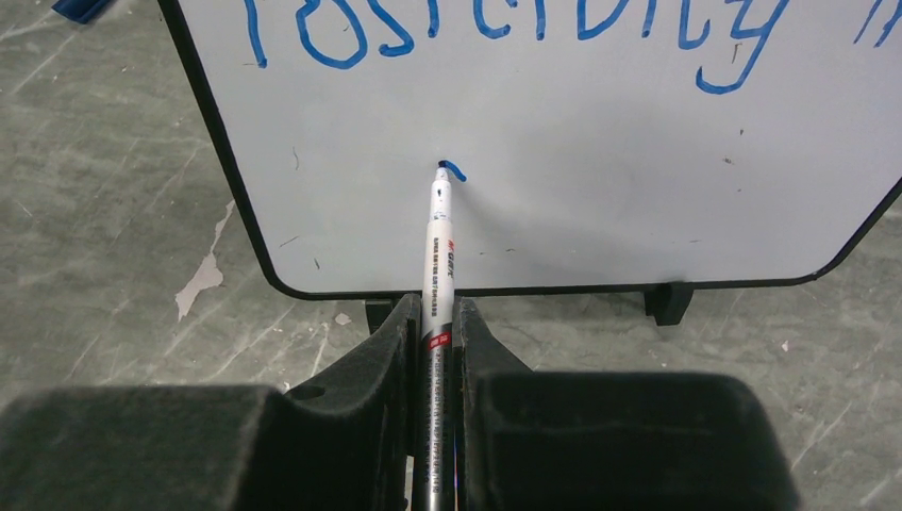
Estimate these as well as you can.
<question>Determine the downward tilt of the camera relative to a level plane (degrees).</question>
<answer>81°.</answer>
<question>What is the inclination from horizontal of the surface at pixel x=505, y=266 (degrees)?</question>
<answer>52°.</answer>
